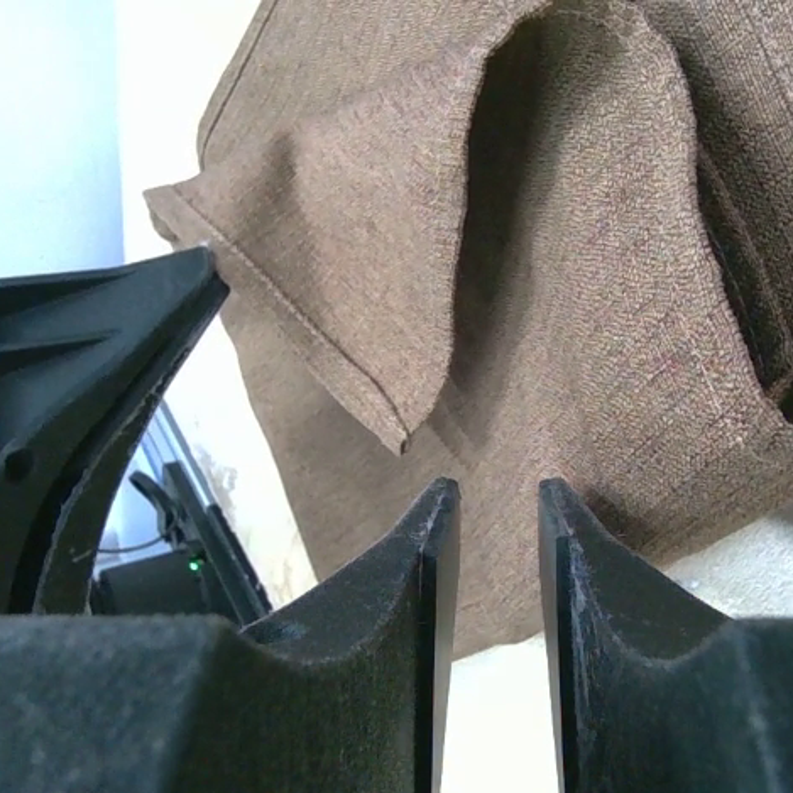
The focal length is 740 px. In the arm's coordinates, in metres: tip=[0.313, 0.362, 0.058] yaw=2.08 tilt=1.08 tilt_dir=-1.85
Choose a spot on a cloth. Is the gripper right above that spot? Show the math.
Cloth: pixel (543, 207)
Going straight down, the gripper lands at: (645, 458)
Offset right in the image ≈ -0.013 m
Offset up in the image ≈ 0.058 m
Image right, in the arm's axes = (cos(yaw), sin(yaw)) = (cos(2.08), sin(2.08)) = (-0.487, 0.873)
Image up, in the arm's axes = (-sin(yaw), cos(yaw)) = (-0.873, -0.487)
Move = offset right × image right + offset up × image up = -0.013 × (-0.487, 0.873) + 0.058 × (-0.873, -0.487) = (-0.044, -0.040) m
New position = tip + move = (0.313, 0.362) + (-0.044, -0.040) = (0.269, 0.322) m
Distance to move = √((-0.044)² + (-0.040)²) = 0.059 m
Lined up (within 0.02 m)? 0.059 ≥ 0.02, so no
